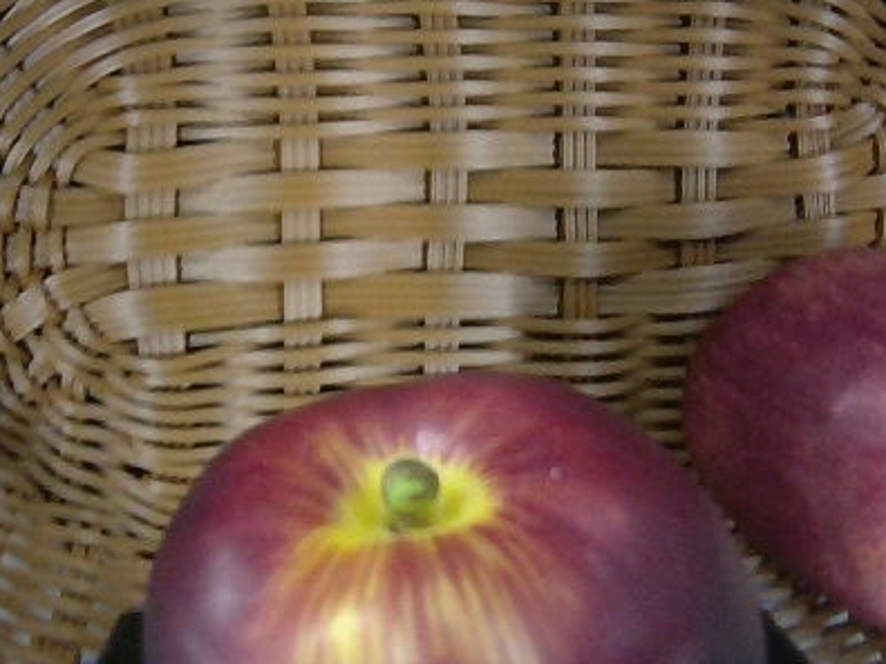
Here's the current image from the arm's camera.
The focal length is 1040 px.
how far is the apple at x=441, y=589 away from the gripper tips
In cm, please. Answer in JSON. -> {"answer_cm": 4.8}
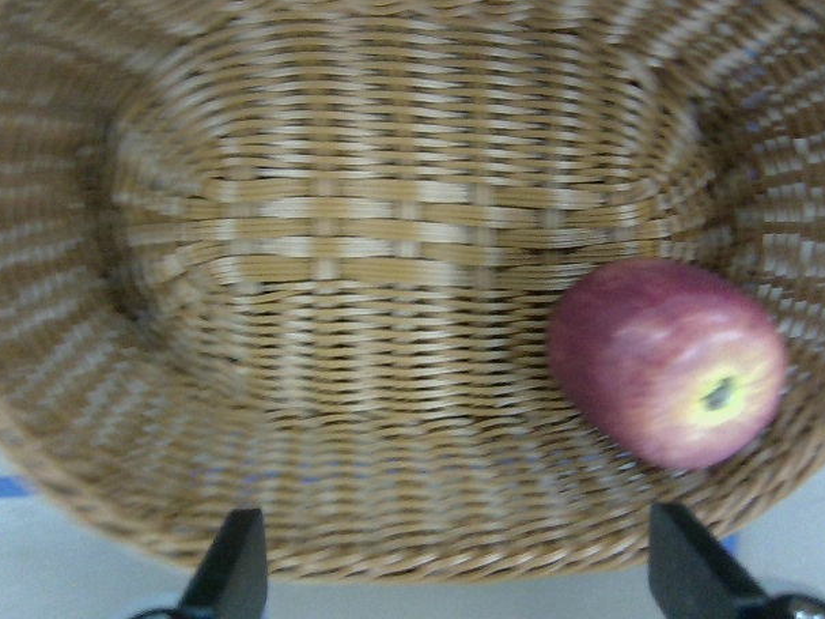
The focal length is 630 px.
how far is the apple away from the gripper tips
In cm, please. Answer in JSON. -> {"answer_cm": 10.4}
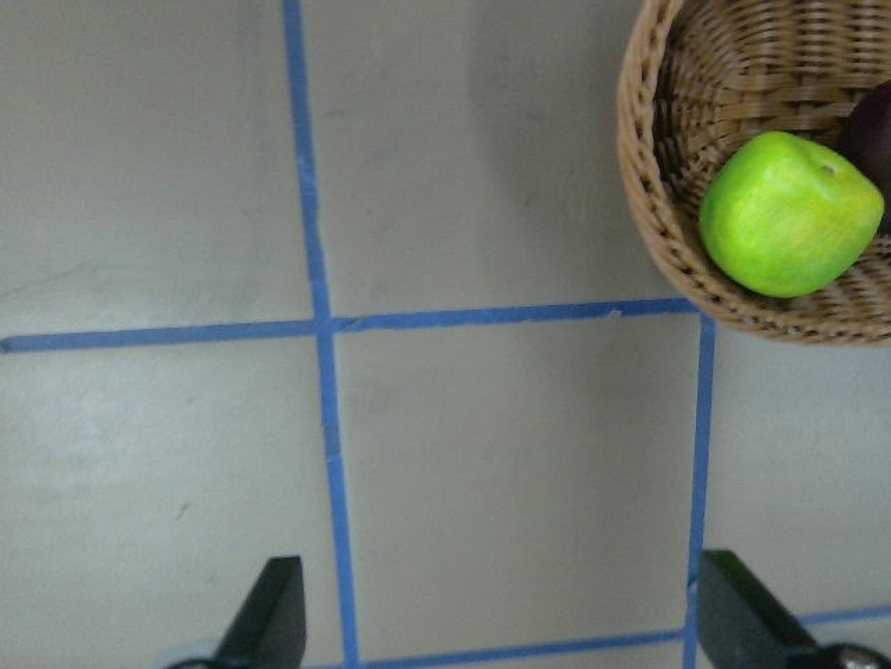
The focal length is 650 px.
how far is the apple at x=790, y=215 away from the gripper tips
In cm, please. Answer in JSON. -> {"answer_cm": 25.0}
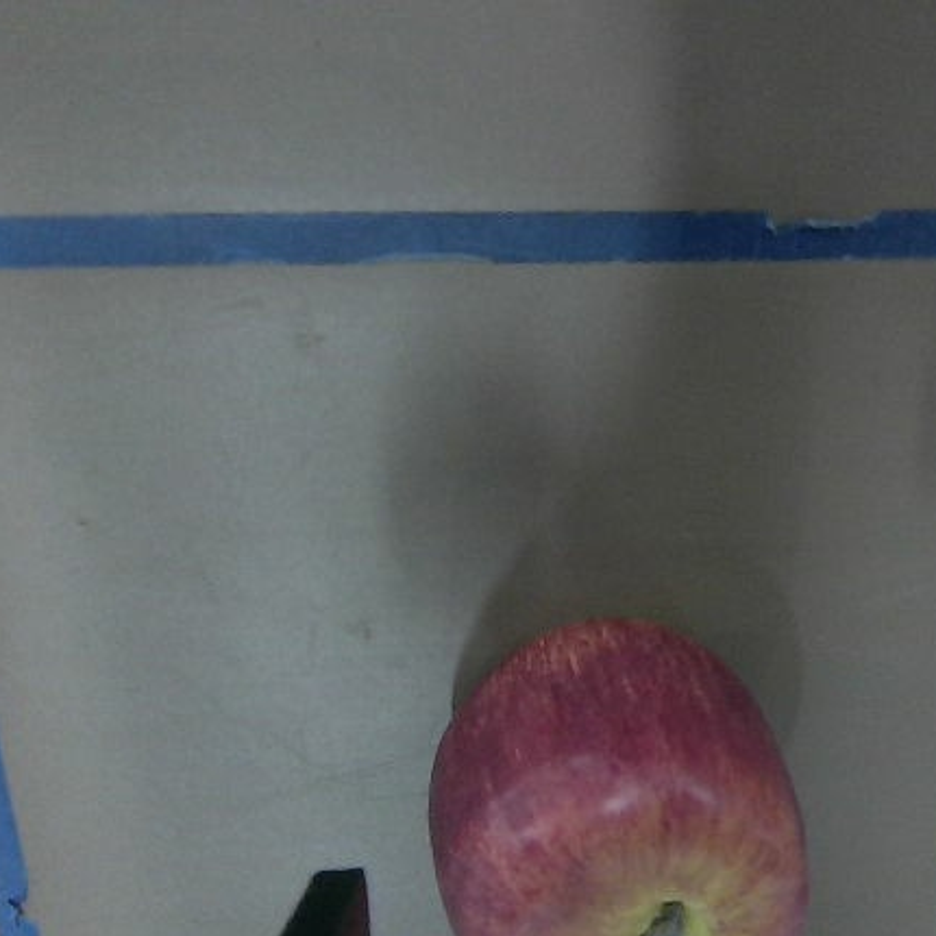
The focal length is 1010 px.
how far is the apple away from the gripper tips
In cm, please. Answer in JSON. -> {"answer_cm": 1.7}
